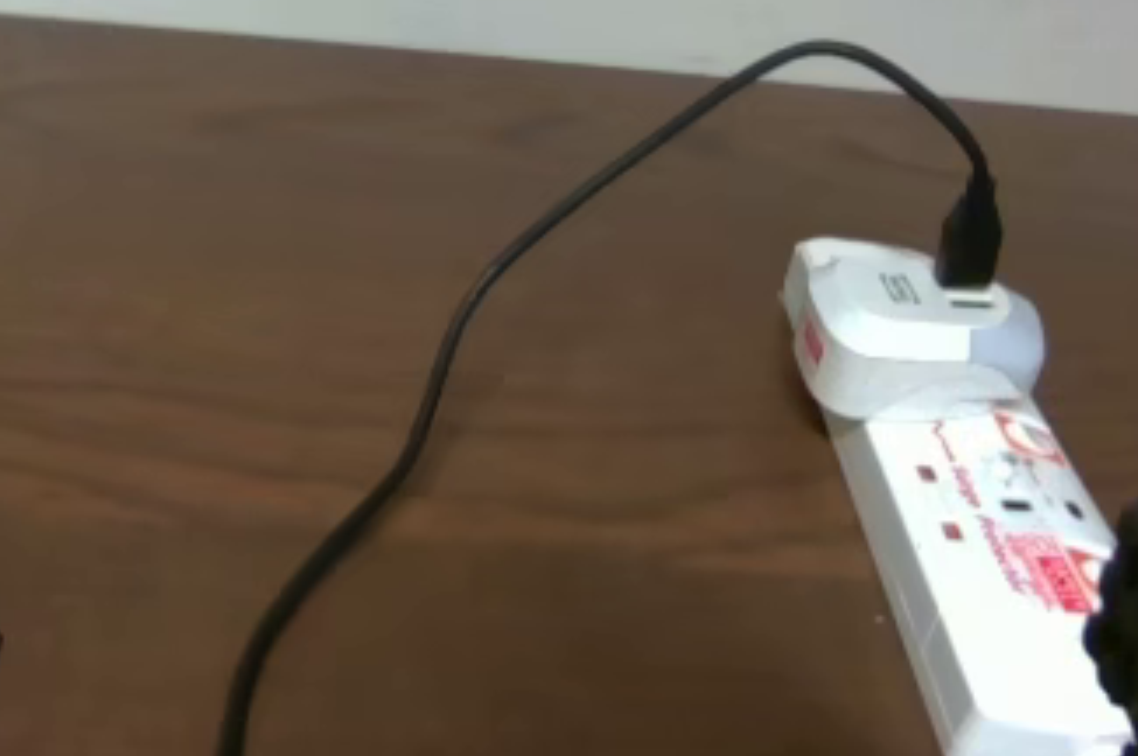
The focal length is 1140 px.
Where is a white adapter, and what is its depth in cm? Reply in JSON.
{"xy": [919, 355], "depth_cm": 33.3}
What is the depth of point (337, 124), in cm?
53.9
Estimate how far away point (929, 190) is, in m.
0.53
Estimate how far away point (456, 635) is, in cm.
29.4
